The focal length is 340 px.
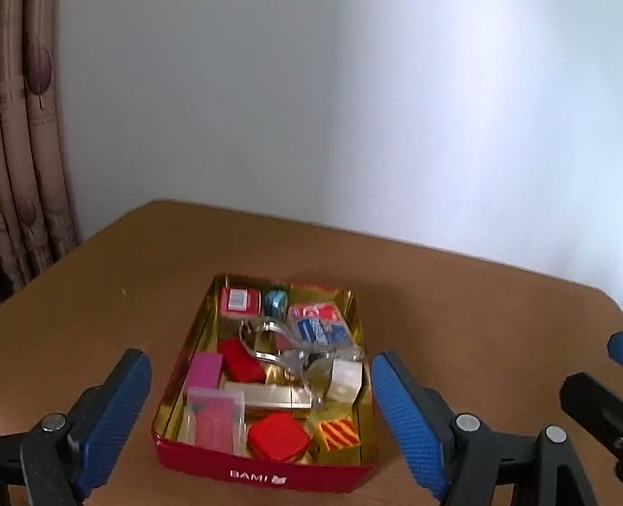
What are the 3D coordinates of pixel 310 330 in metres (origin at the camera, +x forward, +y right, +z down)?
(0.386, 0.000, 0.090)

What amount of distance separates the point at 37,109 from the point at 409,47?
91.9cm

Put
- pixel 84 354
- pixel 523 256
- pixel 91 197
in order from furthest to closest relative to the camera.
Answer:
pixel 91 197
pixel 523 256
pixel 84 354

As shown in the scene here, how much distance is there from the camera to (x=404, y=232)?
73.7 cm

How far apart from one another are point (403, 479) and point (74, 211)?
113.9 cm

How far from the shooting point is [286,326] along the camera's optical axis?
1.277 ft

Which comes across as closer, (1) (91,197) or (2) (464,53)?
(2) (464,53)

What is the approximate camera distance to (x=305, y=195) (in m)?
0.752

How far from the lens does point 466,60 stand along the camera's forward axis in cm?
53.6

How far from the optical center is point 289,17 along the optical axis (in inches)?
22.56

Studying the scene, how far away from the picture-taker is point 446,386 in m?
0.373

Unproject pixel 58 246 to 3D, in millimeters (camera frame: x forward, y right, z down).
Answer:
(827, -764, -23)

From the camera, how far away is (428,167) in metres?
0.662

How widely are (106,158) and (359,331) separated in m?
0.833

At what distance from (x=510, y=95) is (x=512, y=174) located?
0.165 m

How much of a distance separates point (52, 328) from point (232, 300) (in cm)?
25.7

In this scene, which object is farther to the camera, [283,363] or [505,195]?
[505,195]

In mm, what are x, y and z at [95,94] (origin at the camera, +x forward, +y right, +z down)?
(723, -579, -447)

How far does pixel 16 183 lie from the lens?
25.00 inches

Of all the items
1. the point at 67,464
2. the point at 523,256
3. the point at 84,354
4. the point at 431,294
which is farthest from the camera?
the point at 523,256

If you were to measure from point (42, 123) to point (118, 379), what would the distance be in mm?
952

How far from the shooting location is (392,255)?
65.6 cm
